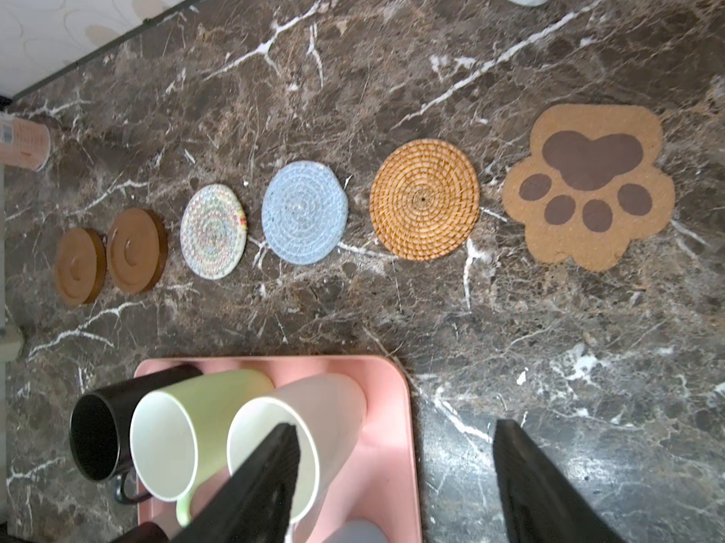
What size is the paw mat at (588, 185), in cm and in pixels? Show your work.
Physical size ~ 12.0 cm
Edges: (587, 268), (590, 105)
Apparent size = sqrt((590 - 587)**2 + (268 - 105)**2) = 163 px
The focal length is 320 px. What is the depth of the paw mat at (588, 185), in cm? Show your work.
Depth = focal length * physical size / apparent size = 320 * 12.0 / 163 = 23.6 cm
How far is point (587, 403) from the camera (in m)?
0.249
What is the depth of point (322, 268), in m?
0.337
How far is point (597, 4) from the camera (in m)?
0.255
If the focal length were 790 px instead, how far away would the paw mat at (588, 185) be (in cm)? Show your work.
Depth = focal length * physical size / apparent size = 790 * 12.0 / 163 = 58.2 cm
